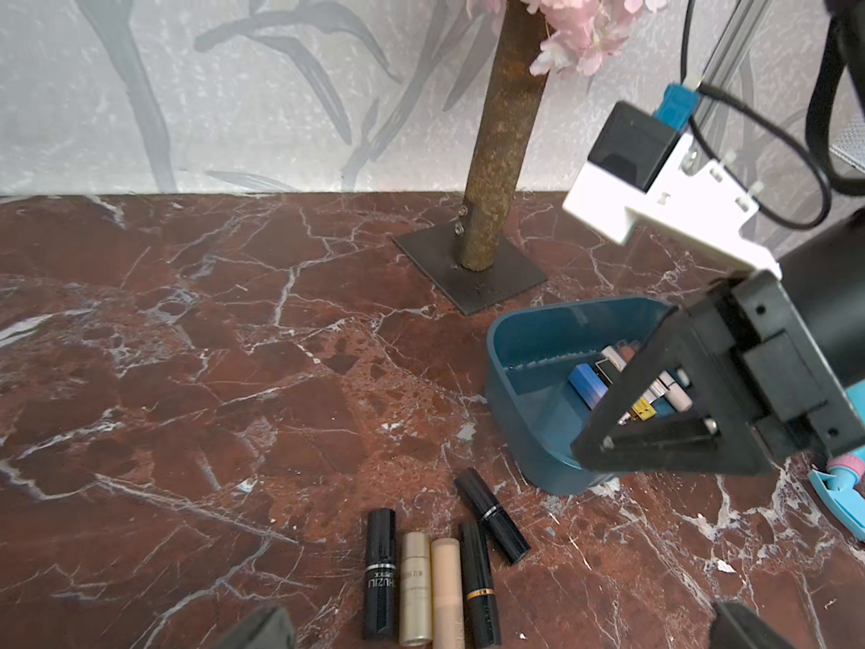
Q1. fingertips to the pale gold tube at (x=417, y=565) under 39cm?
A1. Yes.

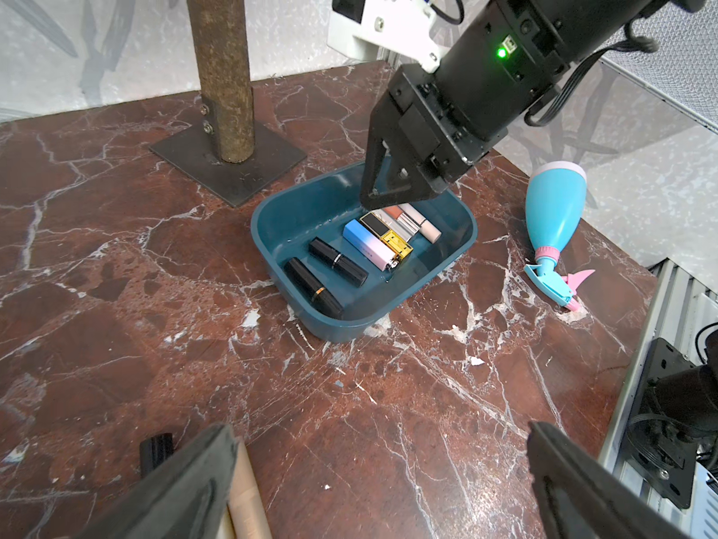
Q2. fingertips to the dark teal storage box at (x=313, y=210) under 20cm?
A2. No.

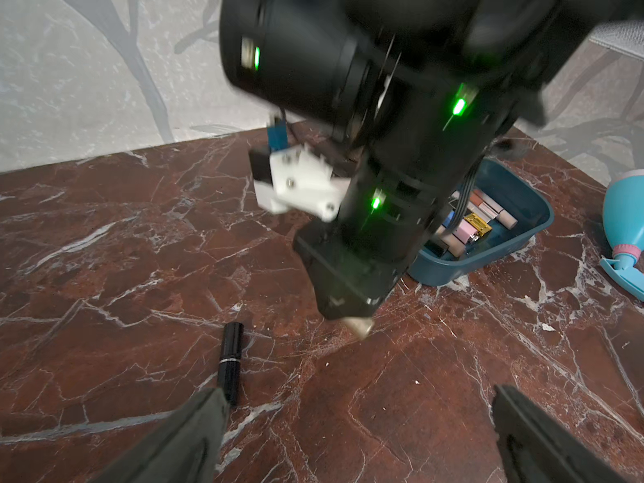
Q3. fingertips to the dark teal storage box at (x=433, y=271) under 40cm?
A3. Yes.

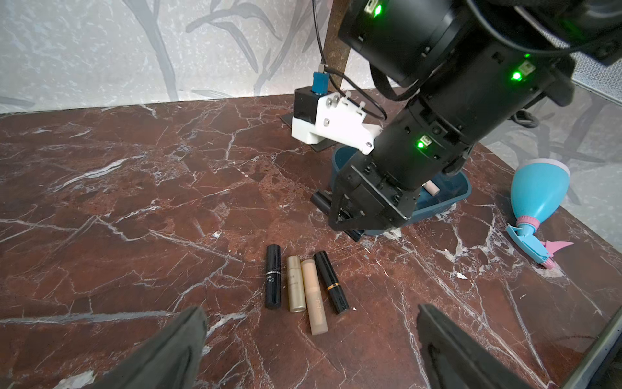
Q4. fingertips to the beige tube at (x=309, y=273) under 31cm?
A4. Yes.

